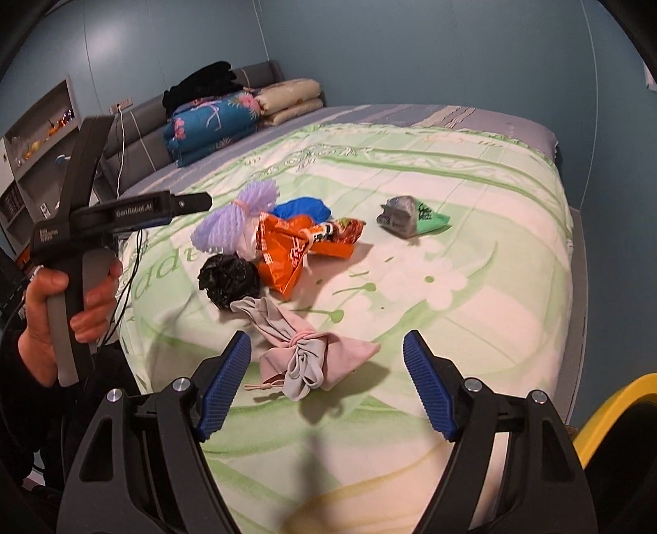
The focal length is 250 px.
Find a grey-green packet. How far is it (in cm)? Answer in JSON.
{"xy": [410, 214], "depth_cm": 26.7}
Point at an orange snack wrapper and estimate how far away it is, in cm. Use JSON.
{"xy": [296, 246], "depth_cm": 23.7}
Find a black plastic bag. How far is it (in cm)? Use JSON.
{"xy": [228, 279], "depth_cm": 23.1}
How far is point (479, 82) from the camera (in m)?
0.987
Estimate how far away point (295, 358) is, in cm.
16.7
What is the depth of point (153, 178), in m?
1.359
